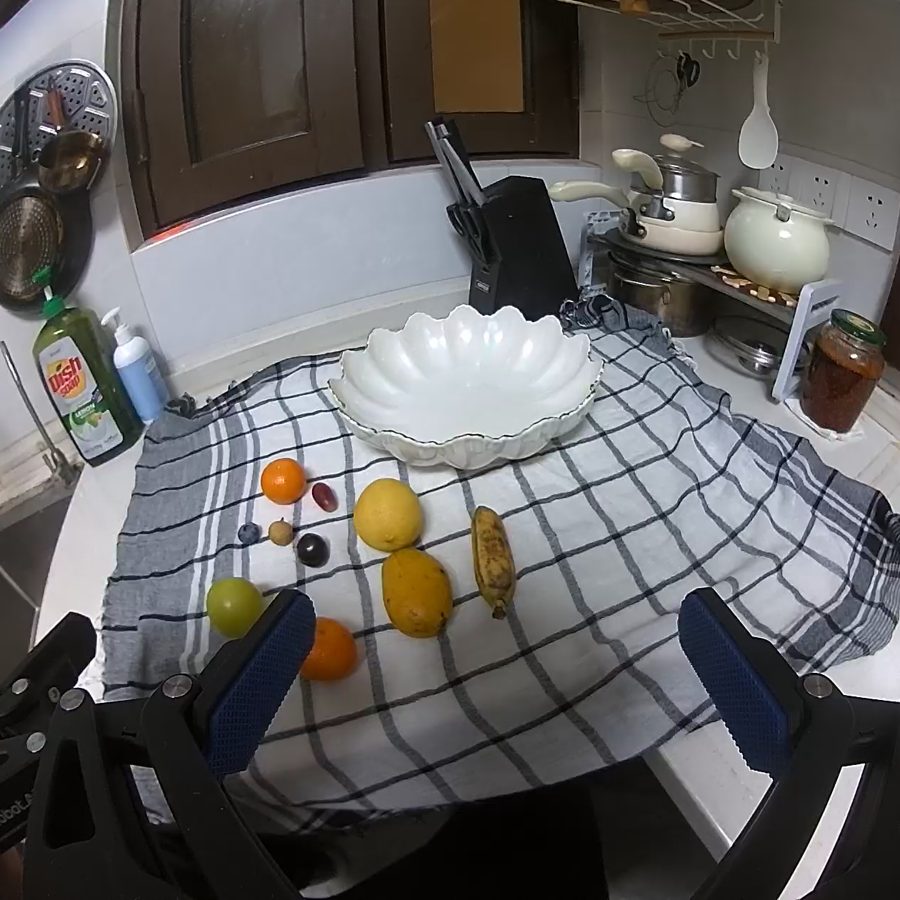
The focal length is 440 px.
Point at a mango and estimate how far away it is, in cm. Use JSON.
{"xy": [416, 591], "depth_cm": 28.5}
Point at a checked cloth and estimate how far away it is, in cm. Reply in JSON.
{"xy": [633, 513], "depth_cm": 37.5}
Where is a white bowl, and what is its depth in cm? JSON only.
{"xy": [468, 390], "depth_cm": 52.6}
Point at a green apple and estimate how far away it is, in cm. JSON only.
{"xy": [232, 604], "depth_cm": 26.5}
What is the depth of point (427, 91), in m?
0.509
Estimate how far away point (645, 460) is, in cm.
42.9
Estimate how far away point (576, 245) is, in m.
0.678
